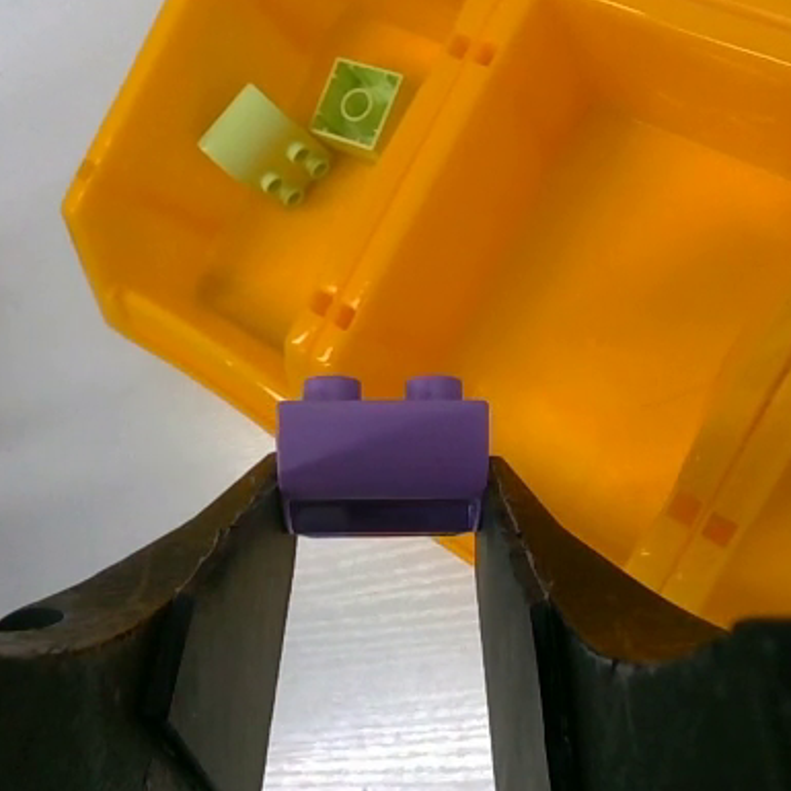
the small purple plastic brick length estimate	0.032 metres.
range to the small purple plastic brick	0.124 metres.
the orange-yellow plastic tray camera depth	0.337 metres.
